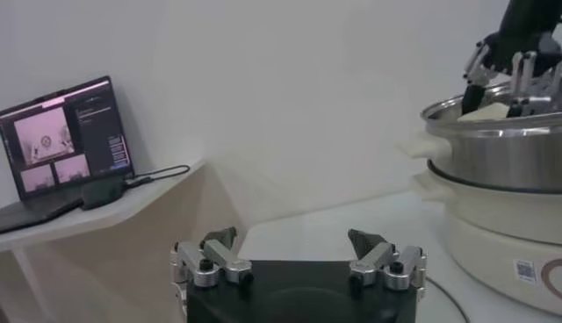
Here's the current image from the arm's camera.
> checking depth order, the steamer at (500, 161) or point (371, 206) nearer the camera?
the steamer at (500, 161)
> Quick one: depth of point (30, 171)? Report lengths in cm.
74.4 cm
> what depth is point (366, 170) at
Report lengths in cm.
68.5 cm
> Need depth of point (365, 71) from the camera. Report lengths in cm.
63.4 cm
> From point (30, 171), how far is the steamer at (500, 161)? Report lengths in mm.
989 mm
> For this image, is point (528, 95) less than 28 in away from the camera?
yes
